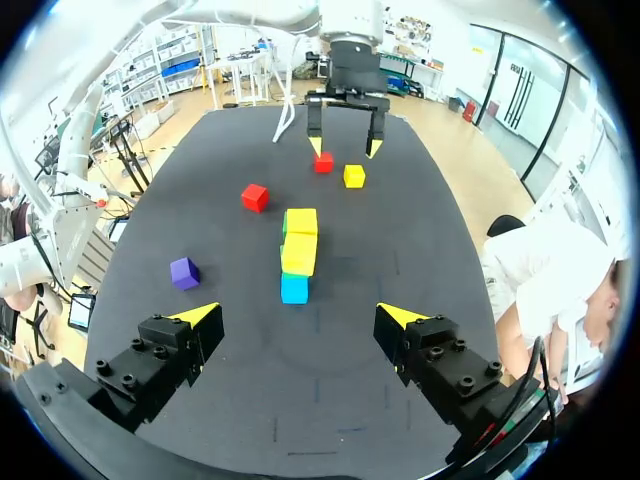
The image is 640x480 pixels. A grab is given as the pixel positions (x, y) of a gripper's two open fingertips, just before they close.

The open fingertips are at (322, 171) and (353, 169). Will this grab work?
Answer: No

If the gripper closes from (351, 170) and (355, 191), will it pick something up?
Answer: Yes

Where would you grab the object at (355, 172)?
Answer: [[338, 179], [366, 180]]

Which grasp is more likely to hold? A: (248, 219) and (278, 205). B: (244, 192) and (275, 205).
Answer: B

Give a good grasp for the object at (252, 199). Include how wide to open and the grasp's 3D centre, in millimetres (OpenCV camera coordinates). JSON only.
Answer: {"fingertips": [[241, 191], [274, 211]], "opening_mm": 76, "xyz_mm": [-81, -52, 337]}

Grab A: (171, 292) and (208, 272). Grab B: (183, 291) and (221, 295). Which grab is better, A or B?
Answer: A

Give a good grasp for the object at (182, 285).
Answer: [[168, 265], [213, 283]]

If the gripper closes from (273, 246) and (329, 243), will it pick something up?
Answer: Yes

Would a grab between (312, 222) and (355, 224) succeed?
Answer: No

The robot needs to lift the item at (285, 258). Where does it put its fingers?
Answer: [[276, 251], [324, 251]]

